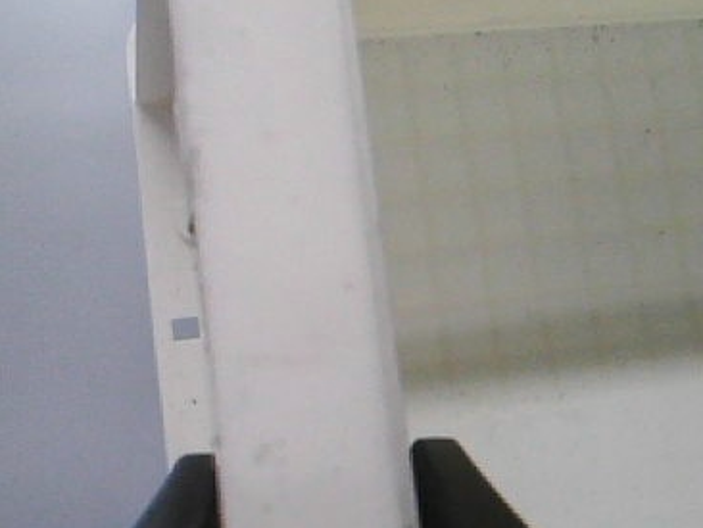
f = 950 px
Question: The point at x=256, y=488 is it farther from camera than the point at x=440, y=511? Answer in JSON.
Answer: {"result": false}

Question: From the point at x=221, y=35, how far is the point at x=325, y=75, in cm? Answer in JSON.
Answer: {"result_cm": 1.1}

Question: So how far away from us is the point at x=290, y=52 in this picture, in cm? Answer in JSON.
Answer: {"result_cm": 9.3}

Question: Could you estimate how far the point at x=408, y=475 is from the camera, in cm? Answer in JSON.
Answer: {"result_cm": 8.4}

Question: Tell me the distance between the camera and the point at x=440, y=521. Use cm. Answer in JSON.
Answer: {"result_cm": 10.2}

